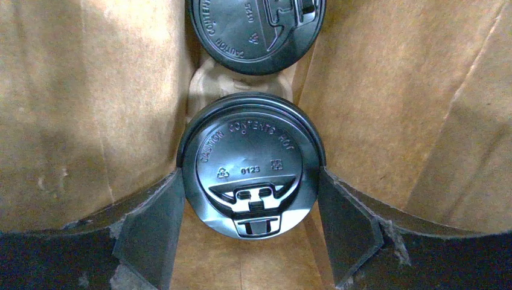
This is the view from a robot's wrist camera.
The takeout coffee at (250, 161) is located 0.011 m from the end effector's fingertips.
